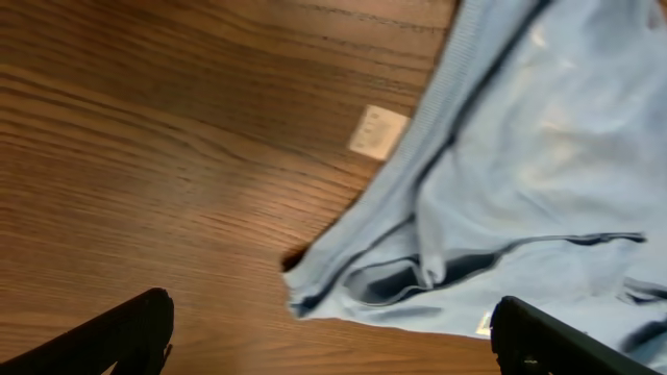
Give me the depth of the spot at (181, 300). Answer in a sentence.
Answer:
The spot at (181, 300) sits about 228 millimetres away.
Depth of the spot at (590, 17) from the viewer? Answer in a sentence.
Answer:
The camera is 158 millimetres from the spot at (590, 17).
Which one is farther, camera-wise: the spot at (309, 221) or the spot at (508, 92)? Tell me briefly.
Answer:
The spot at (309, 221).
what is distance of the spot at (197, 133) to the camera
Answer in a sentence.
Answer:
I'd estimate 165 millimetres.
How far off is the spot at (419, 133) from whoever took this picture? Tell me briefly.
Answer:
Maybe 181 millimetres.
